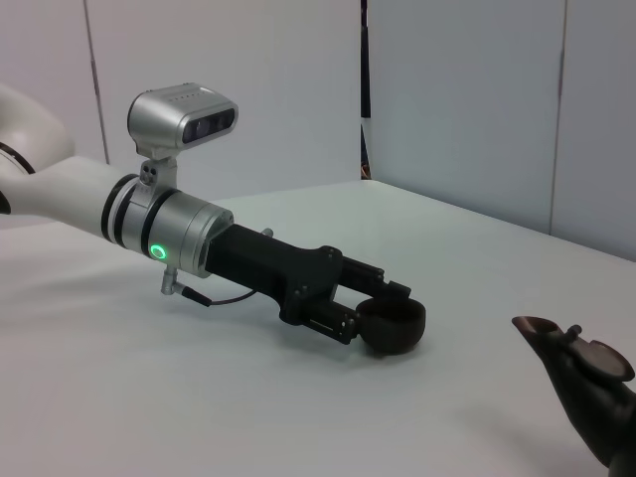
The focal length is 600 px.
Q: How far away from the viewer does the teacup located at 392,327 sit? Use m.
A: Roughly 0.434 m from the viewpoint.
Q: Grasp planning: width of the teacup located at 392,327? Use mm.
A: Probably around 50 mm.
